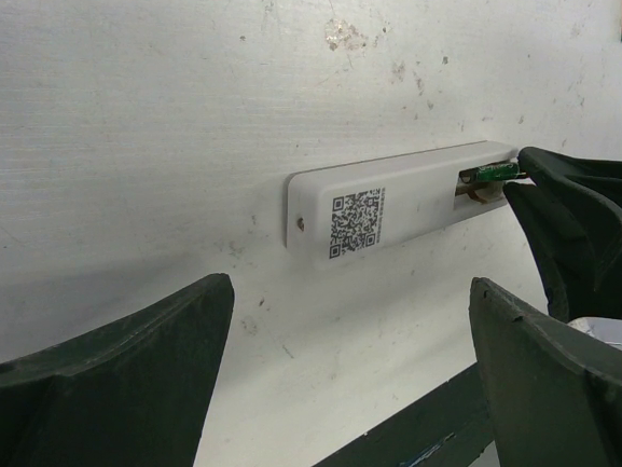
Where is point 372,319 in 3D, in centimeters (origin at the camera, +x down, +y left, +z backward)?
(4.7, -3.4, -25.3)

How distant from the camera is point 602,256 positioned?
6.62 inches

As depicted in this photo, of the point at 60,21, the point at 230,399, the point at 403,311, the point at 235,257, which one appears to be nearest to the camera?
the point at 60,21

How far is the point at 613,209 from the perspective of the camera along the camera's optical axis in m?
0.168

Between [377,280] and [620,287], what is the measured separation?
12.1cm

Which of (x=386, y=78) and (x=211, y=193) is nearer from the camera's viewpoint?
(x=211, y=193)

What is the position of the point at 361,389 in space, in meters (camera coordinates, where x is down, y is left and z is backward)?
(0.091, -0.030, -0.270)

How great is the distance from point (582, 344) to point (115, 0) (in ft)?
0.462

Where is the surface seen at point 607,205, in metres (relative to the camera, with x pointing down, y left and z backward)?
(-0.011, -0.118, -0.172)

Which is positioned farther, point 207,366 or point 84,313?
point 84,313

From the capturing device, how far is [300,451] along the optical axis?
0.253m

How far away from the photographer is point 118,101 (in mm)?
139

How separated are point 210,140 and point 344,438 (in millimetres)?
199

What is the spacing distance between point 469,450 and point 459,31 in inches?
14.49

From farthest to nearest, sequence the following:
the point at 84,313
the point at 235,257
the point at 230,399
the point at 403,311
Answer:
the point at 403,311 → the point at 230,399 → the point at 235,257 → the point at 84,313

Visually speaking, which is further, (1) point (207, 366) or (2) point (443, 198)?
(2) point (443, 198)

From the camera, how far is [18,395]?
0.064 metres

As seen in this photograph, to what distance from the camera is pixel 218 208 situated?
0.561 ft

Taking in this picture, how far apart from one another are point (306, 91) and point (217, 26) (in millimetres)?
41

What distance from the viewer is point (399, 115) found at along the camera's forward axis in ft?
0.697

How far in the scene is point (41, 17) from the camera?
122 mm

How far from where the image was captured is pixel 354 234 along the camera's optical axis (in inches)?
7.40

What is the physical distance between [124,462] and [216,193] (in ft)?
0.318
